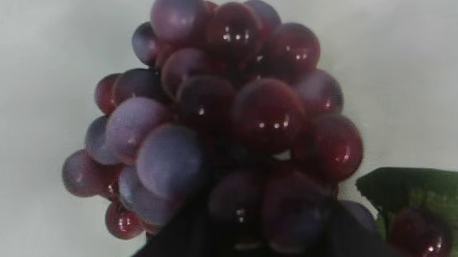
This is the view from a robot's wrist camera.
1. fingertips to the right of the grape @ <140, 115>? Reply YES or NO.
YES
2. Direction in the image for moving the plate @ <406, 51> to the grape @ <140, 115>? Answer up or down.
down
3. To open up space between the gripper and the plate @ <406, 51>, which way should the gripper move sideways?
left
